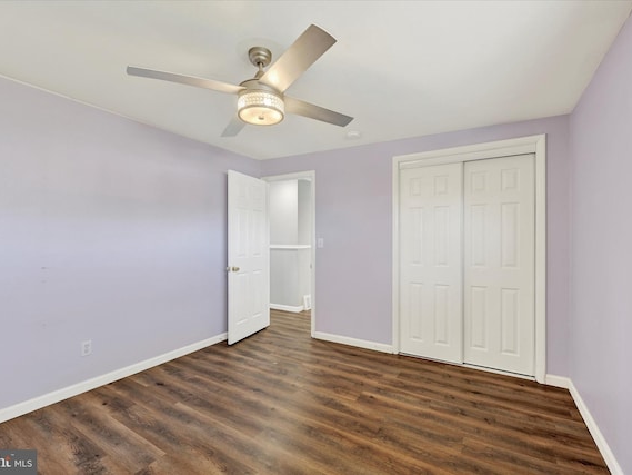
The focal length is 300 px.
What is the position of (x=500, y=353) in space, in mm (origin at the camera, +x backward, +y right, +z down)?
(-2859, 1772, 1112)

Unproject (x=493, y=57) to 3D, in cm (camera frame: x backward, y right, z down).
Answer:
(-177, 106, -107)

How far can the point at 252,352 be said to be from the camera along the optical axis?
3322 millimetres

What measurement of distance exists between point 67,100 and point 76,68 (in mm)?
563

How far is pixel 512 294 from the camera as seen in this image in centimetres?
281

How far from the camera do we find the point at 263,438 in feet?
6.17

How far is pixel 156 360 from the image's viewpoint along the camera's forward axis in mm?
2949

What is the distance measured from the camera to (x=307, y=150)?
371 centimetres

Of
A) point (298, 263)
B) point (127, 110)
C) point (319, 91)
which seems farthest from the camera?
point (298, 263)

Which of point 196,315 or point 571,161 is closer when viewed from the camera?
point 571,161

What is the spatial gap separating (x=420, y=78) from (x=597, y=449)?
2537mm

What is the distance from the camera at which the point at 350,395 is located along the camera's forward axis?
240 centimetres

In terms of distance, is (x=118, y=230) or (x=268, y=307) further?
(x=268, y=307)

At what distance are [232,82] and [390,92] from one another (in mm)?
1144

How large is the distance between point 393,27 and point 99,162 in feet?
8.23

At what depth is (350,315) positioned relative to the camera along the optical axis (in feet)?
11.6

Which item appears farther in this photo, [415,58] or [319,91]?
[319,91]

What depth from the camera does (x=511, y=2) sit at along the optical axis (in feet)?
4.47

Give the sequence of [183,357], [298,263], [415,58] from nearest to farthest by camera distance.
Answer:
[415,58]
[183,357]
[298,263]

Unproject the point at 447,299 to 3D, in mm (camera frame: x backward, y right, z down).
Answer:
(-3079, 1357, 646)

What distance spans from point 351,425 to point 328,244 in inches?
81.2

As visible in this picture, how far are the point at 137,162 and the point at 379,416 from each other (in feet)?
9.83

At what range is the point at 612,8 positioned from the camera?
1.39m
